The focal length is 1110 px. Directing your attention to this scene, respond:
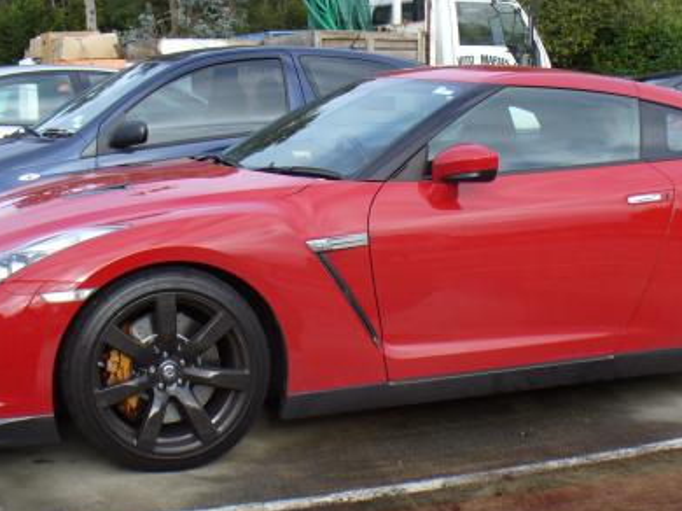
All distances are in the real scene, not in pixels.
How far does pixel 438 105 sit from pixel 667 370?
4.93 feet

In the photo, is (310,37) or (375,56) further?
(310,37)

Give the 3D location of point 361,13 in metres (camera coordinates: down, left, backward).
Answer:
(-3.36, -0.28, -15.31)

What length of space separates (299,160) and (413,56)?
30.3 feet

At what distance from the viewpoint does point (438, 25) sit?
594 inches

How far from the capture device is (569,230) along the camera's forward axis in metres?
4.41

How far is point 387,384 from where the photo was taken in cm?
421

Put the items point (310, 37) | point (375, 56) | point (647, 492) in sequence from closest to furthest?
1. point (647, 492)
2. point (375, 56)
3. point (310, 37)

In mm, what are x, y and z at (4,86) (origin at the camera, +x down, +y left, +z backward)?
(-1301, 2593, -8604)

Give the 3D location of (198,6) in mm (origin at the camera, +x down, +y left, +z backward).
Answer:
(-7155, 4087, -31862)

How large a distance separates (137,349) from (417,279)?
1.07 m

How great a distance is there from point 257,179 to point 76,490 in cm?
138

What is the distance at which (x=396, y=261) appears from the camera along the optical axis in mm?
4148

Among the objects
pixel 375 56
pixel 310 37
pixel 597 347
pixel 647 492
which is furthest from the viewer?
pixel 310 37

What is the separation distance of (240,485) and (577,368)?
4.91 ft

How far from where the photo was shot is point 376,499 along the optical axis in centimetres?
379

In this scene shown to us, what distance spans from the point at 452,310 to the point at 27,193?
5.89 ft

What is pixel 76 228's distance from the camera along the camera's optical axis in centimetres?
391

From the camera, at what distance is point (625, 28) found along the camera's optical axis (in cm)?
2404

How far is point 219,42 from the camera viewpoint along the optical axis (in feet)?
39.3

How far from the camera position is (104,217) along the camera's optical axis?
3.97 m

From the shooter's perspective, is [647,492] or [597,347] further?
[597,347]
